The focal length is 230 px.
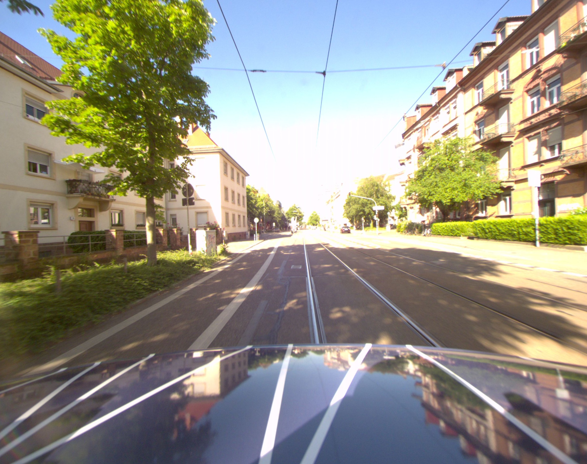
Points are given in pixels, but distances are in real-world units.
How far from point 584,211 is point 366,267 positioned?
15.7 m

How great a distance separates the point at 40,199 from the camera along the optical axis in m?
12.9

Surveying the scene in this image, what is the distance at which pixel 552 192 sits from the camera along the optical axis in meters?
17.3

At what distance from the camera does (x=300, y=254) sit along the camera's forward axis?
1432 cm

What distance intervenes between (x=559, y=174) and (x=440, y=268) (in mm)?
14807

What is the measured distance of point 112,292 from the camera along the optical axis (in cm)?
507

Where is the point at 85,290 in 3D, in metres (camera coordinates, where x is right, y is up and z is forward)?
(-4.25, -1.18, 4.68)

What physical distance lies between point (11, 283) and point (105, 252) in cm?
390

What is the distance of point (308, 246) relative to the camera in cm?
1970

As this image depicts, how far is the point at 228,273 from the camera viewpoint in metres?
8.81

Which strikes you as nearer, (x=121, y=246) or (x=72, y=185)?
(x=121, y=246)

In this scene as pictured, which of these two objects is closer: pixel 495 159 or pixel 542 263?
pixel 542 263

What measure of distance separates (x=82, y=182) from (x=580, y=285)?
22712 millimetres

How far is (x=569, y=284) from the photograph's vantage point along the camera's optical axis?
6177 millimetres

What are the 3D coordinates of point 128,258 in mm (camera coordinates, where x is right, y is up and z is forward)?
(-8225, -1334, 11412)

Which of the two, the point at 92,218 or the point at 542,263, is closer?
the point at 542,263

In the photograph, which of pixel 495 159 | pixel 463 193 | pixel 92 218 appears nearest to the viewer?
pixel 92 218

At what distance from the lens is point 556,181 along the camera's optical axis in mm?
15772

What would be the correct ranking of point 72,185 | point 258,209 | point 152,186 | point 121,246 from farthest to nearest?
point 258,209 > point 72,185 > point 121,246 > point 152,186

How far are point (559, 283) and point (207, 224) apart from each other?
24907 mm

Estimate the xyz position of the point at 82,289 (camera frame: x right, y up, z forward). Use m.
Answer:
(-4.25, -1.16, 4.60)

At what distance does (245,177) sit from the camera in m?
36.2

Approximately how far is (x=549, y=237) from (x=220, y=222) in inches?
959
